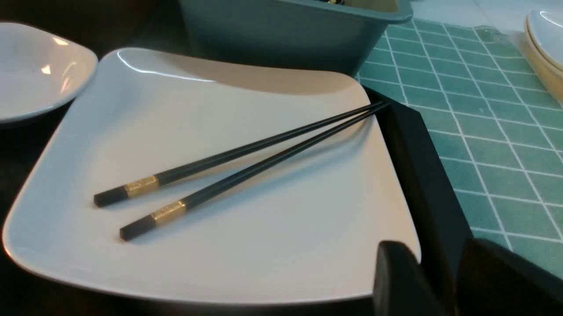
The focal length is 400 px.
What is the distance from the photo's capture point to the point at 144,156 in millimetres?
283

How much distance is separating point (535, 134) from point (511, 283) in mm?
372

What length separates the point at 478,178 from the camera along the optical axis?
0.335 m

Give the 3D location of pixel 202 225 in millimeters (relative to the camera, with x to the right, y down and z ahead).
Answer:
(-54, 38, 247)

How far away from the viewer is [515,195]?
323 millimetres

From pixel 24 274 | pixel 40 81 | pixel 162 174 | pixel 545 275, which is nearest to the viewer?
pixel 545 275

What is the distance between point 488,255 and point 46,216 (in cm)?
21.2

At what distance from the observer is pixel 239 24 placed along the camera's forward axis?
34.9cm

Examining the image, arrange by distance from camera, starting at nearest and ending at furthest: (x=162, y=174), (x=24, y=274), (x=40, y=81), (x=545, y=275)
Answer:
(x=545, y=275)
(x=24, y=274)
(x=162, y=174)
(x=40, y=81)

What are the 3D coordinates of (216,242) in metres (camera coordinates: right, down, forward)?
(-0.044, 0.047, 0.239)

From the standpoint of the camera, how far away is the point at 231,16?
13.45 inches

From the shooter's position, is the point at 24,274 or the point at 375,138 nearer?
the point at 24,274

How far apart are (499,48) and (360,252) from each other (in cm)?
44.3

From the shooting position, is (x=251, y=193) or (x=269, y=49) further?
(x=269, y=49)

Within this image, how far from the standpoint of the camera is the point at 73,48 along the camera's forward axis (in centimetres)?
33.3

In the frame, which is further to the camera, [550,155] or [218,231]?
[550,155]

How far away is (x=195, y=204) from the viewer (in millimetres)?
256

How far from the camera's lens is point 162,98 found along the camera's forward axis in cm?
33.3

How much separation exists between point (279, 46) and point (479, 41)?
0.338 meters

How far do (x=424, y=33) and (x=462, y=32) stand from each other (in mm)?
66

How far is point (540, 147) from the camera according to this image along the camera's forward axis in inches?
14.98

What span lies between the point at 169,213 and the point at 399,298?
0.629 ft

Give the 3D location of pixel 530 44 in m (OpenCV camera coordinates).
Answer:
(0.317, -0.159, 0.529)
